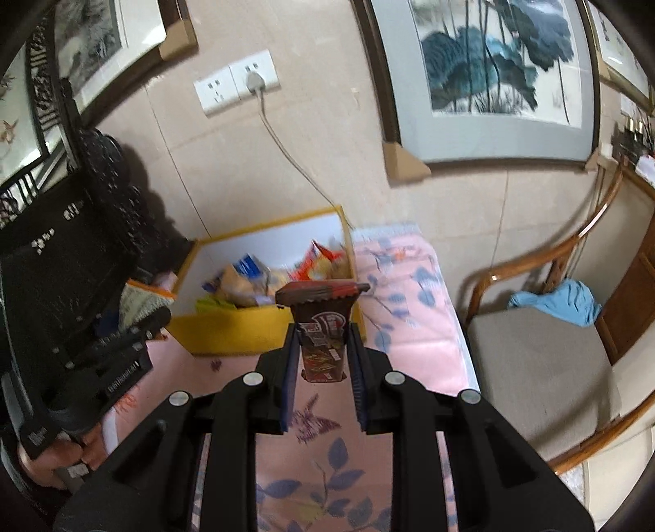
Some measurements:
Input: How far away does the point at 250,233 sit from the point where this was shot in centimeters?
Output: Approx. 50.3 cm
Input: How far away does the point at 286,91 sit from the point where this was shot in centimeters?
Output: Approx. 39.4 cm
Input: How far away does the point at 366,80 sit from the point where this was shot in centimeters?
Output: Approx. 37.6 cm
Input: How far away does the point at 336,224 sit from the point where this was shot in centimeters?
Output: Approx. 48.7 cm
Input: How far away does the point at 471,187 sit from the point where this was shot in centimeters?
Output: Approx. 51.3 cm
